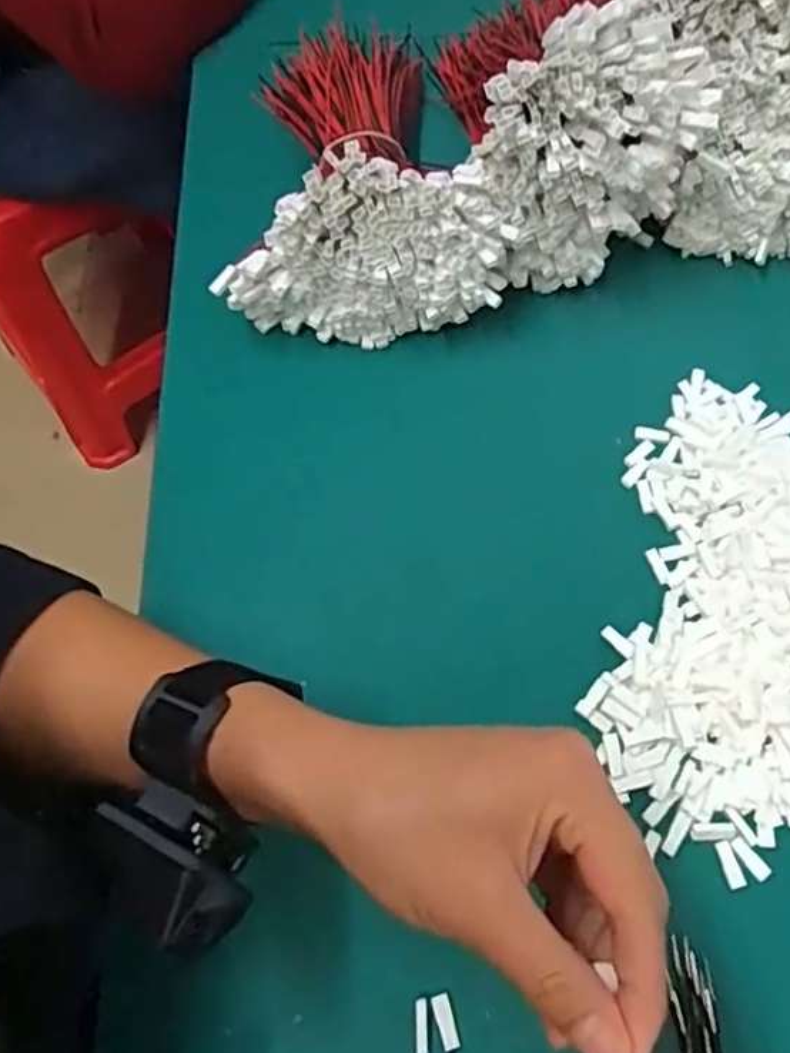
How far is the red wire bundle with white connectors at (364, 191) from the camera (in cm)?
50.0
